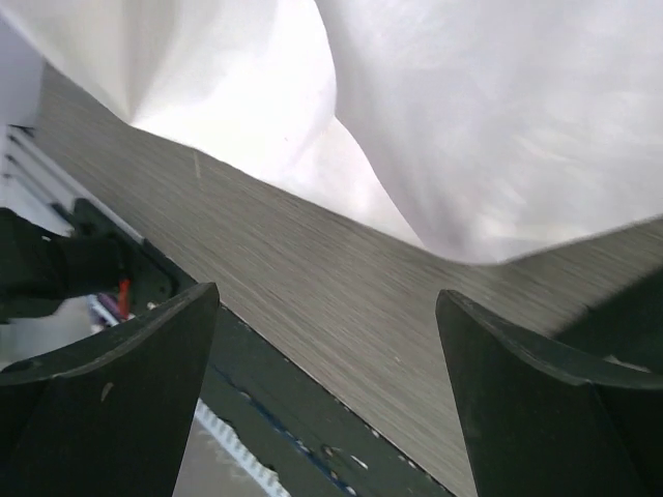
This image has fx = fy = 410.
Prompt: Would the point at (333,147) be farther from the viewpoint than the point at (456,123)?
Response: yes

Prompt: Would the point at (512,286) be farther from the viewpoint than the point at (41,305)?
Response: no

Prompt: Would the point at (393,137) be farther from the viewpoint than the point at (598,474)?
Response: yes

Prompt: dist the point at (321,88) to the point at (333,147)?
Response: approx. 4.2 cm

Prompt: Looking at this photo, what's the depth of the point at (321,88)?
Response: approx. 28.2 cm

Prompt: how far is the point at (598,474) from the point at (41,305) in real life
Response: approx. 40.8 cm

